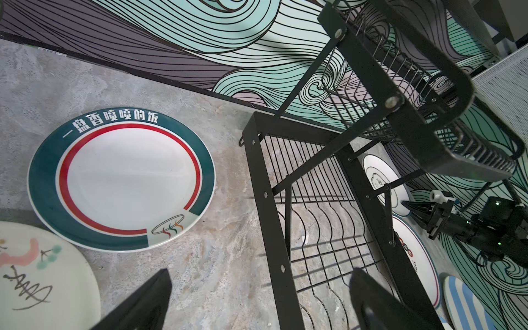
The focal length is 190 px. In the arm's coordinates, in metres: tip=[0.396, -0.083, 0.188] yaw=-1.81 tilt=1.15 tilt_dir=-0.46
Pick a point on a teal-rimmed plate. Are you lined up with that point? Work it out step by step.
Teal-rimmed plate: at (123, 183)
Where the gripper would land if it went straight down: (195, 296)
Error right in the picture ≈ -0.118 m
Error up in the picture ≈ 0.113 m
Picture right, in the arm's axes = (cos(yaw), sin(yaw)) = (cos(-1.81), sin(-1.81)) = (-0.237, -0.972)
Picture up, in the arm's axes = (-sin(yaw), cos(yaw)) = (0.972, -0.237)
Move = error right · picture right + error up · picture up = -0.118 · (-0.237, -0.972) + 0.113 · (0.972, -0.237) = (0.138, 0.088) m
Goal = tip + move = (0.396, -0.083) + (0.138, 0.088) = (0.534, 0.005) m
Length of the move = √(0.138² + 0.088²) = 0.164 m
Lined up (within 0.02 m)? 0.164 ≥ 0.02, so no
